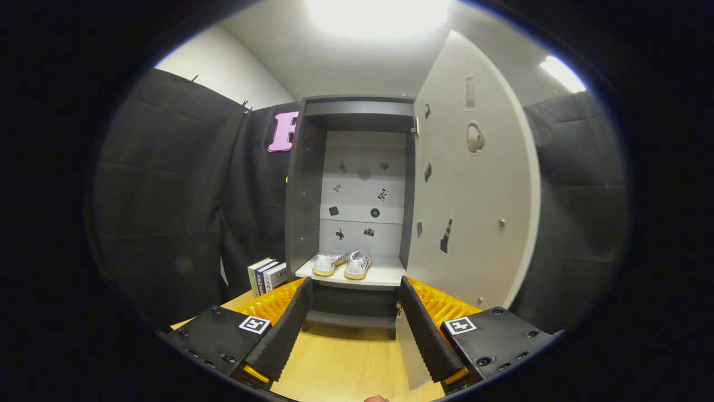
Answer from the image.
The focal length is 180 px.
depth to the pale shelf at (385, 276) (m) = 0.509
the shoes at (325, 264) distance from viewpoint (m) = 0.474
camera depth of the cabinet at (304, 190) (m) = 0.571
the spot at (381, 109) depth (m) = 0.514
